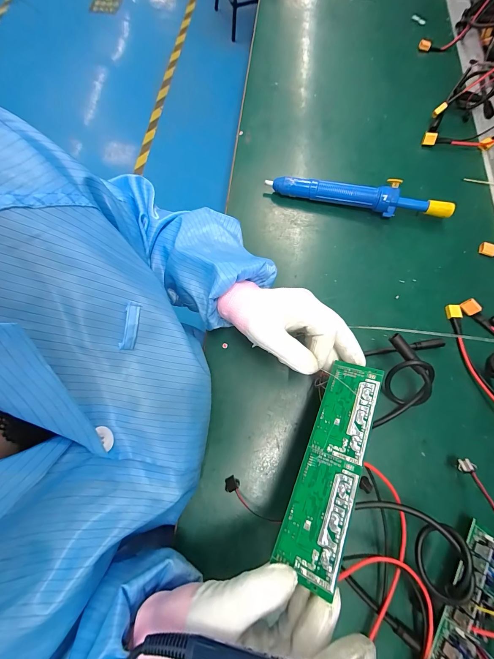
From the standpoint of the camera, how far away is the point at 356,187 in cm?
39.7

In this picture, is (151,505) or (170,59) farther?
(170,59)

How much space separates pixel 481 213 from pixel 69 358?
1.823 feet

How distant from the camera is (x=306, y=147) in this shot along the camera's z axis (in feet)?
1.508

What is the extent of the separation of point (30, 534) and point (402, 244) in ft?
1.618

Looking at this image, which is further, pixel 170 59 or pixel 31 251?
pixel 170 59

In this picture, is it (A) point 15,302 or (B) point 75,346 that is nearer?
(A) point 15,302

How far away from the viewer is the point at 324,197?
1.354 feet

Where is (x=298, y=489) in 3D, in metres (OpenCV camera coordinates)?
(0.041, 0.128, 0.225)

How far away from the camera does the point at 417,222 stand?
0.414 m

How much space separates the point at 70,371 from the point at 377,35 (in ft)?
2.759

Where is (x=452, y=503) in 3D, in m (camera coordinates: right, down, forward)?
(0.212, 0.179, 0.289)

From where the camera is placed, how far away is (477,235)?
0.402m

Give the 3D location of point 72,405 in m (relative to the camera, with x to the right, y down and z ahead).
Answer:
(-0.116, 0.051, 0.187)

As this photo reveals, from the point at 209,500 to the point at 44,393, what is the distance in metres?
0.202

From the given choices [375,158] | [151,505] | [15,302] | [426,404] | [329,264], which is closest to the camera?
[15,302]

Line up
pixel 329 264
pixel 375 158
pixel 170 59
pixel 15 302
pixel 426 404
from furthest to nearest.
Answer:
pixel 170 59
pixel 375 158
pixel 329 264
pixel 426 404
pixel 15 302

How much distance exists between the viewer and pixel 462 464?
28.8 centimetres

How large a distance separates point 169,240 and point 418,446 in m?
0.368

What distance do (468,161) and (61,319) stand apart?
61.5 cm

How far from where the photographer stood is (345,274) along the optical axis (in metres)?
0.381

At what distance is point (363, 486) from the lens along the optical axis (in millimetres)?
257

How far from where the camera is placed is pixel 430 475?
30.0 cm
